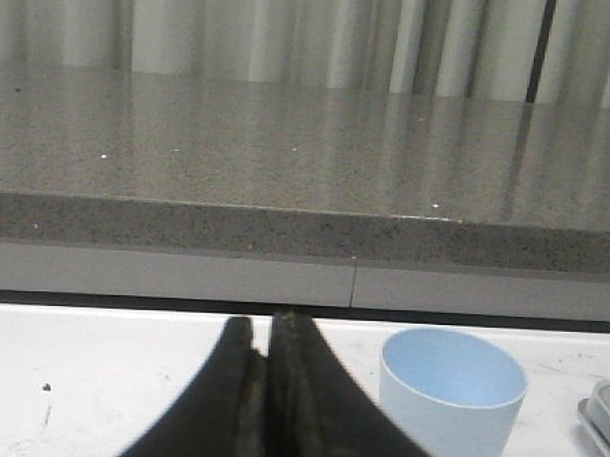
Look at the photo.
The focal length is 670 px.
Given the spot at <308, 452> and the spot at <285, 14>, return the one closer to the camera.
Answer:
the spot at <308, 452>
What depth would a depth sensor at the camera report for the spot at <89, 377> in cm?
Answer:
45.0 cm
If I'm looking through this camera, how far away is the spot at <320, 343> in cm?
Answer:
11.0 cm
